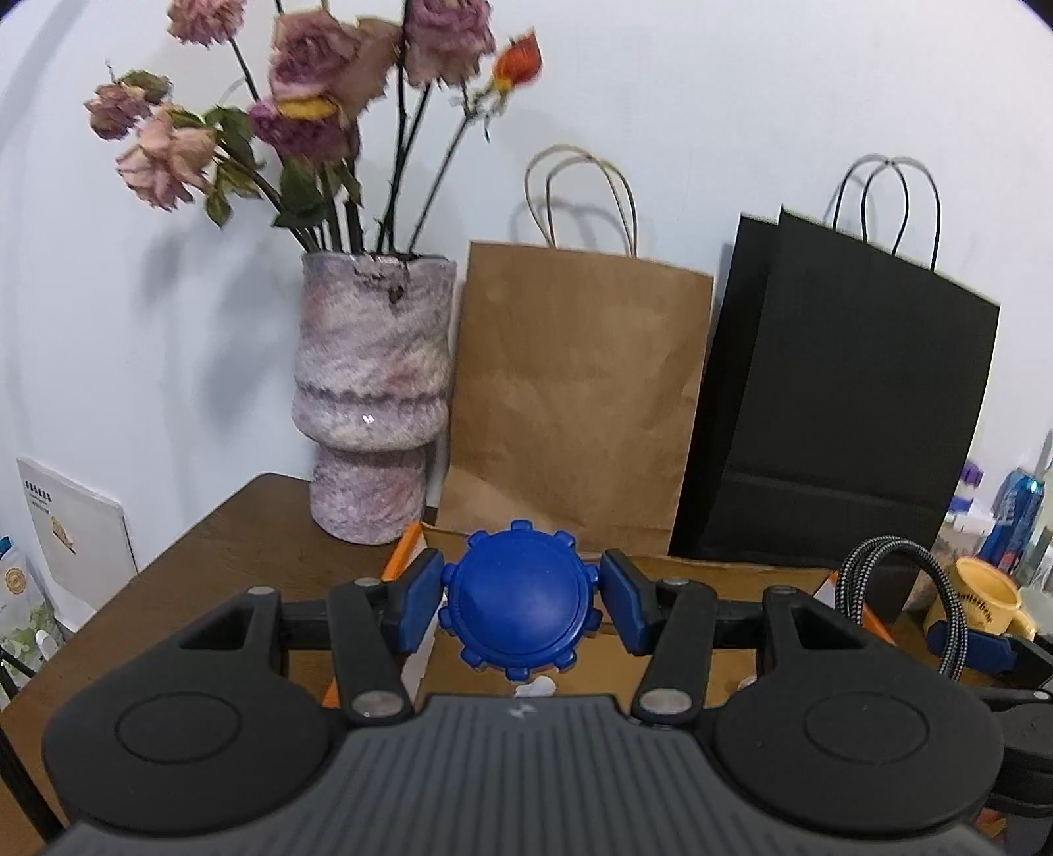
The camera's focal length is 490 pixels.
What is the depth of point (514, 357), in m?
0.398
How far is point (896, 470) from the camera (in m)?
0.327
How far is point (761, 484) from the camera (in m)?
0.347
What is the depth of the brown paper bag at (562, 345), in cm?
41.0
